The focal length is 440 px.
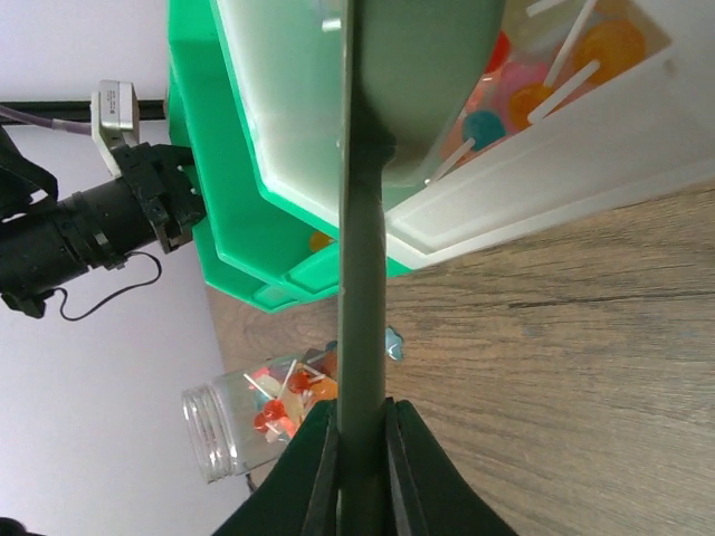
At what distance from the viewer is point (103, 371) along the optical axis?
74.8cm

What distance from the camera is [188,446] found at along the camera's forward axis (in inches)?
31.44

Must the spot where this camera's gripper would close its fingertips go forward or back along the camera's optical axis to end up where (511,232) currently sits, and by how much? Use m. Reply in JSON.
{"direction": "forward", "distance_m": 0.030}

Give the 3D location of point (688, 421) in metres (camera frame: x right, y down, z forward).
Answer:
(0.106, 0.049, 0.137)

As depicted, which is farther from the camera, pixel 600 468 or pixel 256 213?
pixel 256 213

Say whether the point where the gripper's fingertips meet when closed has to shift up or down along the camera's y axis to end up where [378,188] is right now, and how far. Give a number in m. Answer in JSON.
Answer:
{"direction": "up", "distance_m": 0.051}

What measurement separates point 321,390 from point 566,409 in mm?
166

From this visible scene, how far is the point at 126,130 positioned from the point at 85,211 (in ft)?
0.24

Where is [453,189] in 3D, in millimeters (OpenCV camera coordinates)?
(28, -22, 123)

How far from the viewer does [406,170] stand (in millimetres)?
104

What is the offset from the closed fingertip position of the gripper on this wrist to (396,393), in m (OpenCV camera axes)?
(0.025, 0.049, 0.193)

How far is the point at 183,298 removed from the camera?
0.82 meters

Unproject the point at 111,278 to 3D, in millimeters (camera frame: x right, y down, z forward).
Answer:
(-434, 19, 769)

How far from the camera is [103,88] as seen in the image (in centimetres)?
33.7

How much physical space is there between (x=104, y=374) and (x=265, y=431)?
59.9 centimetres

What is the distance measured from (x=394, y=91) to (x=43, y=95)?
0.86m

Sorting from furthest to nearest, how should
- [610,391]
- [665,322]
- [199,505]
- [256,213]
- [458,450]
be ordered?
1. [199,505]
2. [256,213]
3. [458,450]
4. [610,391]
5. [665,322]

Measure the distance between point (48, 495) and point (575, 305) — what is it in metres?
0.86

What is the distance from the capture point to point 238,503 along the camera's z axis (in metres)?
0.83

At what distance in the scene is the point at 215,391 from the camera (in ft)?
0.92

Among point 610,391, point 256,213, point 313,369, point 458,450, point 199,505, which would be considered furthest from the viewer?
point 199,505

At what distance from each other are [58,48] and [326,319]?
58.6 centimetres

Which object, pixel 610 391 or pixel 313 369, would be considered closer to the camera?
pixel 610 391

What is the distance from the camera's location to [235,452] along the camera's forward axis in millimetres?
269

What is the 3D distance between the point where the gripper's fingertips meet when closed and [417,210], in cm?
7.0

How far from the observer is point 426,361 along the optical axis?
9.93 inches

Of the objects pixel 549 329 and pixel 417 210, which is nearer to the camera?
pixel 417 210
